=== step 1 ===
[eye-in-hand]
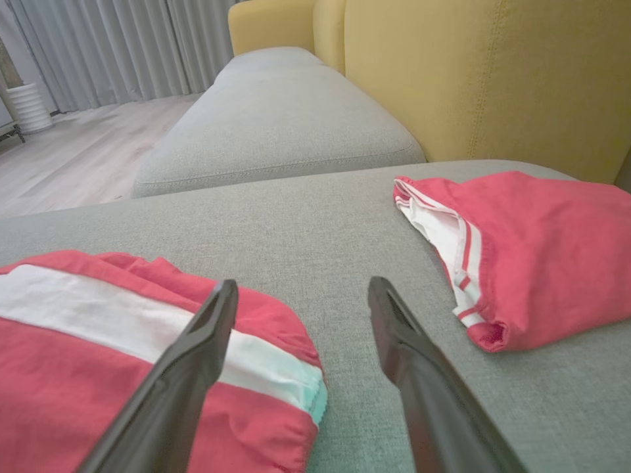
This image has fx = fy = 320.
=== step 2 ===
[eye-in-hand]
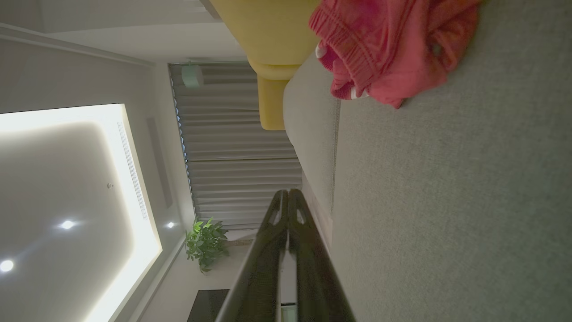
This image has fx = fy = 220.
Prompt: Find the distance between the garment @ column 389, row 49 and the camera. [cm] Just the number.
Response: 13.6

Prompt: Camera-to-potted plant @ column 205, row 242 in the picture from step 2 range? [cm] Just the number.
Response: 335.9

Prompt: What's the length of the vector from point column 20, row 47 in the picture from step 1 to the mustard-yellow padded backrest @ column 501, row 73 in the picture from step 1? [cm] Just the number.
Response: 410.0

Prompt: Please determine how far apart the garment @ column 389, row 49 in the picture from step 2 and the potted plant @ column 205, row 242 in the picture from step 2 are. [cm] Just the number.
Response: 363.0

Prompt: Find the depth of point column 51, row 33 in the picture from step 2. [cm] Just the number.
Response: 147.8

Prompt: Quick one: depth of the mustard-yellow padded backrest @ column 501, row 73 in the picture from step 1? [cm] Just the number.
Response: 47.5

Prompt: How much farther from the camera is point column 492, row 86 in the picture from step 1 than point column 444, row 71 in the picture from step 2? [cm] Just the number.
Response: 35.5

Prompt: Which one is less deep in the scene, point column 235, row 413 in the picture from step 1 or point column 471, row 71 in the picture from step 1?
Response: point column 235, row 413 in the picture from step 1

